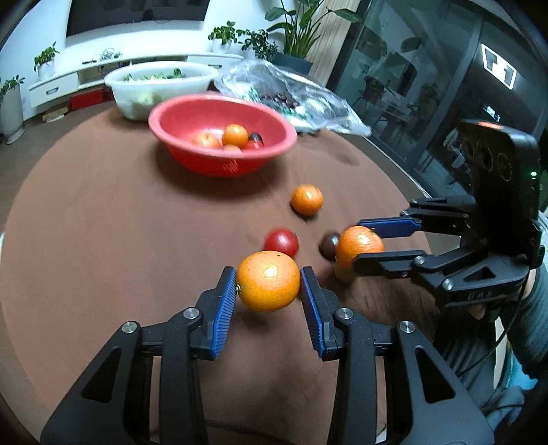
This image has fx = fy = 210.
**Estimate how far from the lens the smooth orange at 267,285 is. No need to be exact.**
11 centimeters

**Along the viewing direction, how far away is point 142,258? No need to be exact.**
16 centimeters

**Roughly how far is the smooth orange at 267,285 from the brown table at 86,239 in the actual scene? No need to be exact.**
18 centimeters

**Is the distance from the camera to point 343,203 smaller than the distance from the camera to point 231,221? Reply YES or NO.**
NO

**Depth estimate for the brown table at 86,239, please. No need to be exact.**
15 centimeters

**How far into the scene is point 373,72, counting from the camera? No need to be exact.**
197 centimeters

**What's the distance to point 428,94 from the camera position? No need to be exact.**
147 centimeters

